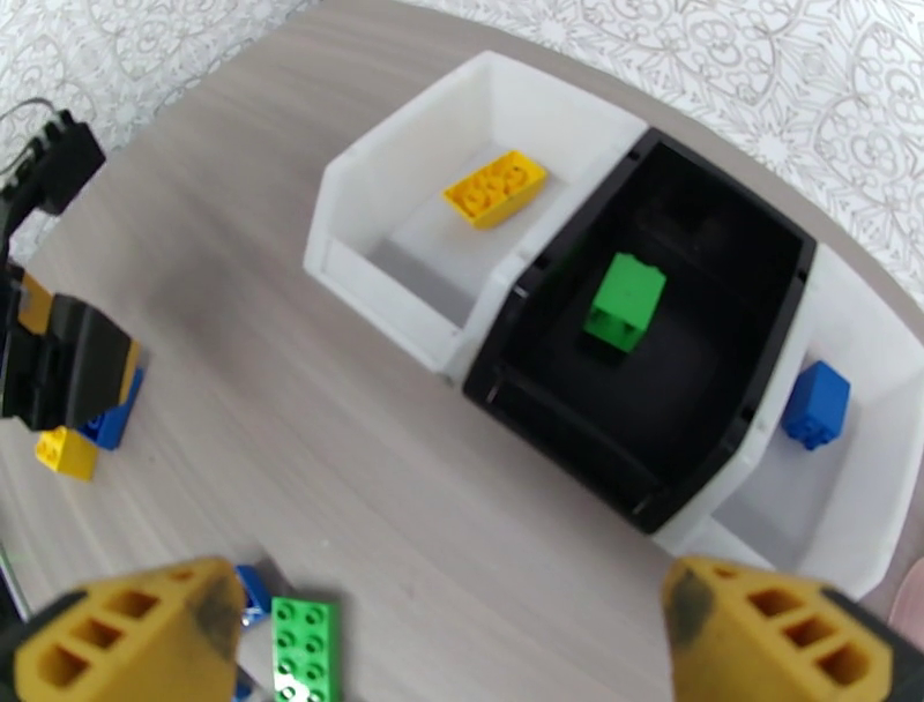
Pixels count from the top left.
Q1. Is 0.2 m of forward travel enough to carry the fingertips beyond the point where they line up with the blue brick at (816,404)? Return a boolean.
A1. true

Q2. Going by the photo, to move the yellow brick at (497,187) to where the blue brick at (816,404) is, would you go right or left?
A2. right

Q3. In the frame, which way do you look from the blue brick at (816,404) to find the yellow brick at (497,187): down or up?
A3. up

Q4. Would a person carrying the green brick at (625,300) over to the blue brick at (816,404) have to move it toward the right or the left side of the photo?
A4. right

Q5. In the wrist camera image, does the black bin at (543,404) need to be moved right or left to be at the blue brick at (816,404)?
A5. right

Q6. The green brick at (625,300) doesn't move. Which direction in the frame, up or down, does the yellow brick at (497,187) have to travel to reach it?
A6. down

